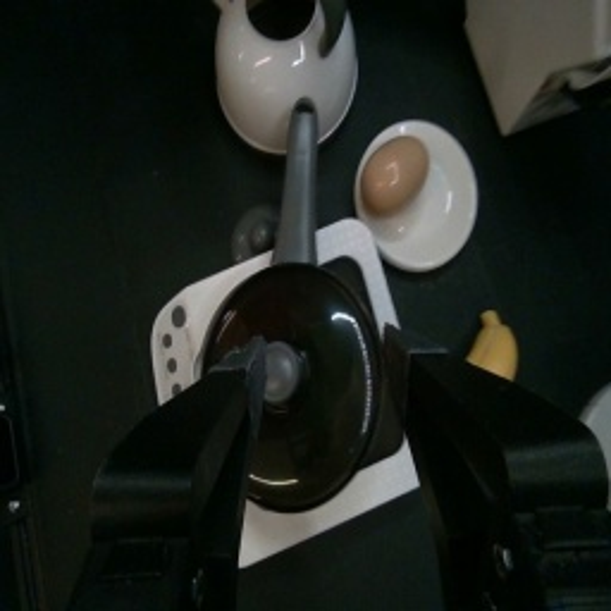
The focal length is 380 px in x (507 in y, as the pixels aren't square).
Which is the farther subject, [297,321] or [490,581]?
[297,321]

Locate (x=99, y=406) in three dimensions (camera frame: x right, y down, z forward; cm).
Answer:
(-16.6, 6.2, 29.6)

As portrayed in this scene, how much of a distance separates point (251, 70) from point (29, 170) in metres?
0.217

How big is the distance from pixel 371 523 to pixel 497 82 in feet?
0.966

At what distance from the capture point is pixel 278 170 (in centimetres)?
33.1

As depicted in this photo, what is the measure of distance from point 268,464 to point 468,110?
0.960ft

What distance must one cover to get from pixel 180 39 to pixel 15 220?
0.193 metres

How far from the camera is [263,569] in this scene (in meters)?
0.274

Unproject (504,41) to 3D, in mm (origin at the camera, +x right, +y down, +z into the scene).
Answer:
(161, -160, 302)

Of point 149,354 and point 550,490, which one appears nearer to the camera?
point 550,490

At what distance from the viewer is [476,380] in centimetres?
9.7

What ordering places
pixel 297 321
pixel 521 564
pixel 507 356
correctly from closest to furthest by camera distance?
pixel 521 564, pixel 297 321, pixel 507 356

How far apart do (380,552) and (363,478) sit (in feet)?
0.188

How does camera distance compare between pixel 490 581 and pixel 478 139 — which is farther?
pixel 478 139

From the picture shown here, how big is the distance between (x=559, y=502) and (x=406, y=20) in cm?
37.3

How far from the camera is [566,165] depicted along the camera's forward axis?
330 millimetres

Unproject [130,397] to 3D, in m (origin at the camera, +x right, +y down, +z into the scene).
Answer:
(-0.142, 0.056, 0.297)

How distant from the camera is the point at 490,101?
0.338m

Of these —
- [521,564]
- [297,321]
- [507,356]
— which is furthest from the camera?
[507,356]

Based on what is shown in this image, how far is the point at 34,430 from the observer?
0.292m

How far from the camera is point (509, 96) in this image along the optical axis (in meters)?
0.311

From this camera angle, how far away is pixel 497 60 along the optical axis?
315 mm

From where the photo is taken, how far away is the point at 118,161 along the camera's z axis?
33.5cm
